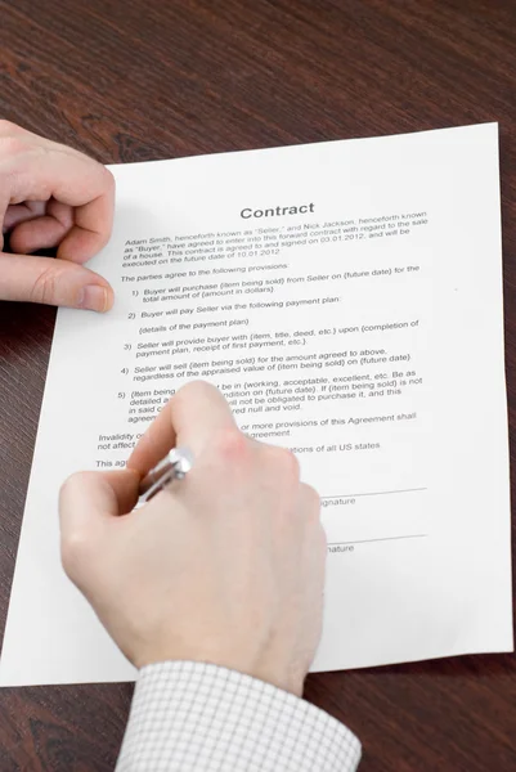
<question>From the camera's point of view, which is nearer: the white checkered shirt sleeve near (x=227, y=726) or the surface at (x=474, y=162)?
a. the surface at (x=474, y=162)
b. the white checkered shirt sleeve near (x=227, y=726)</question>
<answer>b</answer>
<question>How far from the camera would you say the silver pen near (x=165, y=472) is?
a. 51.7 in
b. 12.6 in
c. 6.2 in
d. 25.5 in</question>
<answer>d</answer>
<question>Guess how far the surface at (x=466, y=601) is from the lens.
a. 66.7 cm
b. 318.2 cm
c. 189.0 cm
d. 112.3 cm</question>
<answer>a</answer>
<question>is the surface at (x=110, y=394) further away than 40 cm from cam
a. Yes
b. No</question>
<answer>a</answer>
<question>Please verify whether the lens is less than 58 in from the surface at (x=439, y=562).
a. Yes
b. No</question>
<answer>a</answer>
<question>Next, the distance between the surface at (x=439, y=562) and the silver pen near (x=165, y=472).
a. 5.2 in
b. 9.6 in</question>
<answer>a</answer>
